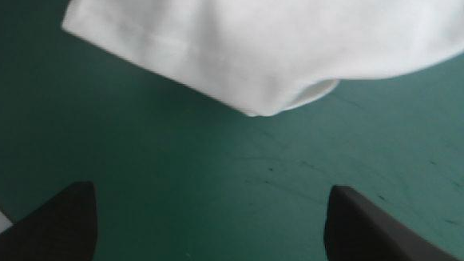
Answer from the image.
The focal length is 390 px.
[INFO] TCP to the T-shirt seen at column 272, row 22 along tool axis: 10.5 centimetres
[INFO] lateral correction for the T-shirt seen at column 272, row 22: right
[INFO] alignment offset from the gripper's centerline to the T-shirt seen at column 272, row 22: right by 3.2 centimetres, up by 4.2 centimetres
